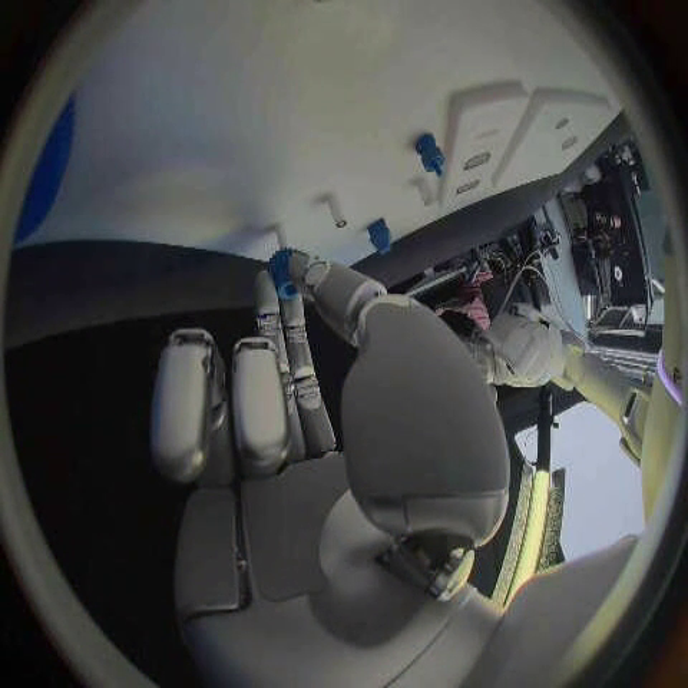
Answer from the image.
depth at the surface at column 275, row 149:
7.0 cm
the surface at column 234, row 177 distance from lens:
7.2 cm
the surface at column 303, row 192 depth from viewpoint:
10.5 cm
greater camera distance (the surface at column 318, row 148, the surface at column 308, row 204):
The surface at column 308, row 204
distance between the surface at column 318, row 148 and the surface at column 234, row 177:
4.4 cm
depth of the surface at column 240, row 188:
8.1 cm
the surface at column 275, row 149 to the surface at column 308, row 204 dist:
4.9 cm
